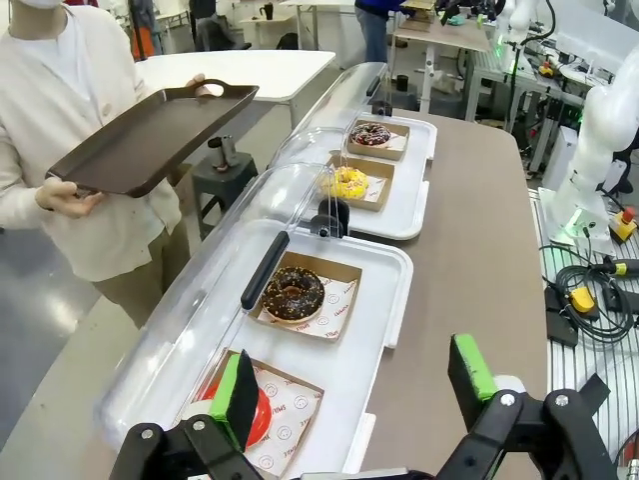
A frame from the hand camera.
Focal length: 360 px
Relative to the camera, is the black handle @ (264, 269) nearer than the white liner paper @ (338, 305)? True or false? True
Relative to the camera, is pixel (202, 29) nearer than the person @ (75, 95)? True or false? False
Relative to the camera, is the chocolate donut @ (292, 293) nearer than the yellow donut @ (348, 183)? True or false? True
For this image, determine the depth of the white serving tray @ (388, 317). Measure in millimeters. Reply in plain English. Measured from the camera, the white serving tray @ (388, 317) is 511 mm away.
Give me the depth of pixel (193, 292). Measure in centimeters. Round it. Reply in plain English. The camera sees pixel (193, 292) at a depth of 38 cm.
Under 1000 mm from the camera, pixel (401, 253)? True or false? True
